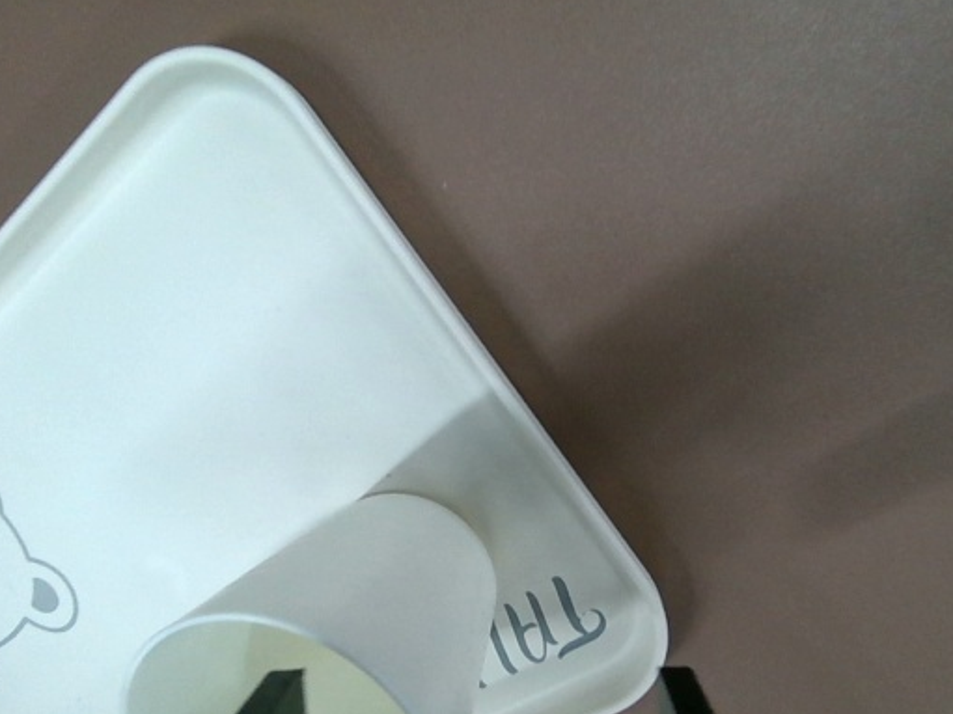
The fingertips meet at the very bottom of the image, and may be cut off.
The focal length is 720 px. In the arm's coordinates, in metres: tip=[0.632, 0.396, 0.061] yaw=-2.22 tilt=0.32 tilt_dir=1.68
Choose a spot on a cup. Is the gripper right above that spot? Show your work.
Cup: pixel (377, 603)
Spot straight below the gripper: (481, 690)
Gap right in the image ≈ -0.019 m
Gap up in the image ≈ 0.025 m
Image right, in the arm's axes = (cos(yaw), sin(yaw)) = (cos(-2.22), sin(-2.22)) = (-0.605, -0.797)
Image up, in the arm's axes = (-sin(yaw), cos(yaw)) = (0.797, -0.605)
Move = gap right · image right + gap up · image up = -0.019 · (-0.605, -0.797) + 0.025 · (0.797, -0.605) = (0.031, 0.000) m
New position = tip + move = (0.632, 0.396) + (0.031, 0.000) = (0.663, 0.396) m
Distance to move = √(0.031² + 0.000²) = 0.031 m
Lined up (within 0.02 m)? 0.031 ≥ 0.02, so no
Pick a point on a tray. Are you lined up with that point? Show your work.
Tray: pixel (198, 349)
Spot straight below the gripper: (481, 690)
Gap right in the image ≈ -0.100 m
Gap up in the image ≈ 0.064 m
Image right, in the arm's axes = (cos(yaw), sin(yaw)) = (cos(-2.22), sin(-2.22)) = (-0.605, -0.797)
Image up, in the arm's axes = (-sin(yaw), cos(yaw)) = (0.797, -0.605)
Move = gap right · image right + gap up · image up = -0.100 · (-0.605, -0.797) + 0.064 · (0.797, -0.605) = (0.112, 0.041) m
New position = tip + move = (0.632, 0.396) + (0.112, 0.041) = (0.744, 0.437) m
Distance to move = √(0.112² + 0.041²) = 0.119 m
Lined up (within 0.02 m)? 0.119 ≥ 0.02, so no
